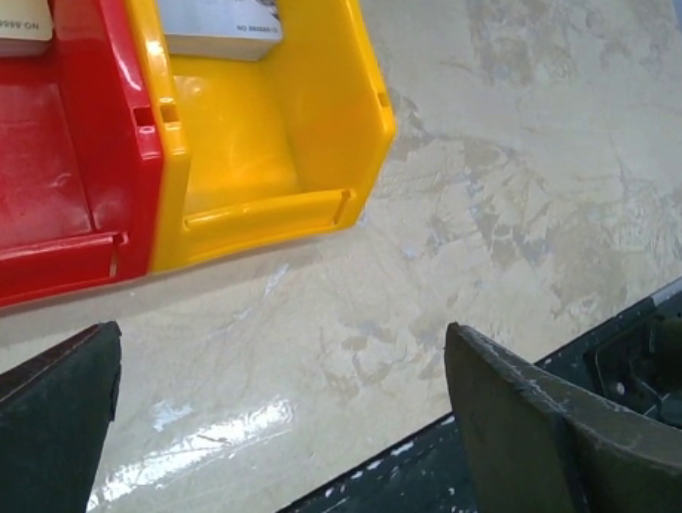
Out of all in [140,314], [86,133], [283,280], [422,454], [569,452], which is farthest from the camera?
[422,454]

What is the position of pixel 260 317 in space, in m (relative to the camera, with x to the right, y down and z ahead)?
(-0.044, 0.033, 0.314)

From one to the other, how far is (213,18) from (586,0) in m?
0.44

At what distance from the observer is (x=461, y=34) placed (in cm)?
44.9

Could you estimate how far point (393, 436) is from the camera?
0.36 m

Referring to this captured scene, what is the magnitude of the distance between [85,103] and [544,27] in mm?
430

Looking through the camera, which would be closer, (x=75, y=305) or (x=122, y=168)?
(x=122, y=168)

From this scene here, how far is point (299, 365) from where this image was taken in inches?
12.80

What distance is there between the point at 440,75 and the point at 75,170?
275 millimetres

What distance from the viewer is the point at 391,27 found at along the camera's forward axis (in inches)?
15.92

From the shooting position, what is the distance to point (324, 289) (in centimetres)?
34.2

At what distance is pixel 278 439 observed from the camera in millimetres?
312

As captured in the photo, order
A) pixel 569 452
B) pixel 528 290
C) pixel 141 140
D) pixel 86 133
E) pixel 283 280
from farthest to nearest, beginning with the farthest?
pixel 528 290, pixel 283 280, pixel 86 133, pixel 141 140, pixel 569 452

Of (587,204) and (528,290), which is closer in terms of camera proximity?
(528,290)

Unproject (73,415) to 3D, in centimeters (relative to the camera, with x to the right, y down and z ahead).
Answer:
(-5.4, 3.2, 11.4)

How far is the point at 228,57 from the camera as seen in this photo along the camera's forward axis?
0.31 metres

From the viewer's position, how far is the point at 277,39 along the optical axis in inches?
12.17

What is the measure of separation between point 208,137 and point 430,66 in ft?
0.64

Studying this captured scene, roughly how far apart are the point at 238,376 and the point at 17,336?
0.355 feet

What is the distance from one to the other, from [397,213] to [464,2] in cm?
19.8

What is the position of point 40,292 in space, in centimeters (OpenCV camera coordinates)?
(-11.8, 1.4, 22.1)

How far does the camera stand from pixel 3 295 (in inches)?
8.35

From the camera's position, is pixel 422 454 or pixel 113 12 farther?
pixel 422 454
